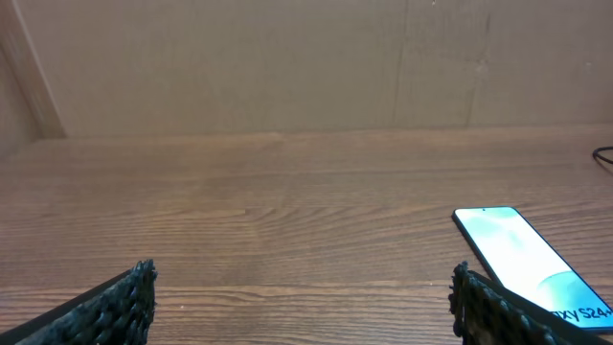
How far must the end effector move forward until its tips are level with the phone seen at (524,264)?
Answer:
15.9 centimeters
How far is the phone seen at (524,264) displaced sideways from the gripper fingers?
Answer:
right by 21.1 centimeters
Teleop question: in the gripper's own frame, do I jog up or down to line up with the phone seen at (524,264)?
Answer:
down
